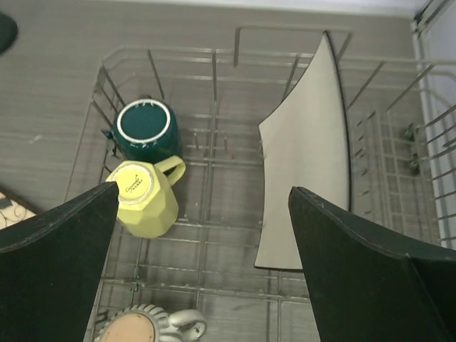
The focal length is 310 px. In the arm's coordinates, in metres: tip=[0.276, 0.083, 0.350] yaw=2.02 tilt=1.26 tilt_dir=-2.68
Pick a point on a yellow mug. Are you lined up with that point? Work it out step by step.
Yellow mug: pixel (148, 207)
Spot straight below the gripper: (218, 250)
Error right in the image ≈ -0.074 m
Error up in the image ≈ 0.033 m
Image right, in the arm's axes = (cos(yaw), sin(yaw)) = (cos(2.02), sin(2.02)) = (-0.434, 0.901)
Image up, in the arm's axes = (-sin(yaw), cos(yaw)) = (-0.901, -0.434)
Move = error right * image right + error up * image up = -0.074 * (-0.434, 0.901) + 0.033 * (-0.901, -0.434) = (0.002, -0.081) m
New position = tip + move = (0.276, 0.083) + (0.002, -0.081) = (0.278, 0.002) m
Distance to move = sqrt(0.002^2 + (-0.081)^2) = 0.081 m
Lined up (within 0.02 m)? 0.081 >= 0.02, so no
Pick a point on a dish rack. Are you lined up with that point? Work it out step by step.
Dish rack: pixel (220, 216)
Spot straight below the gripper: (218, 250)
Error right in the image ≈ 0.005 m
Error up in the image ≈ 0.051 m
Image right, in the arm's axes = (cos(yaw), sin(yaw)) = (cos(2.02), sin(2.02)) = (-0.434, 0.901)
Image up, in the arm's axes = (-sin(yaw), cos(yaw)) = (-0.901, -0.434)
Move = error right * image right + error up * image up = 0.005 * (-0.434, 0.901) + 0.051 * (-0.901, -0.434) = (-0.048, -0.018) m
New position = tip + move = (0.276, 0.083) + (-0.048, -0.018) = (0.228, 0.065) m
Distance to move = sqrt((-0.048)^2 + (-0.018)^2) = 0.051 m
Lined up (within 0.02 m)? 0.051 >= 0.02, so no
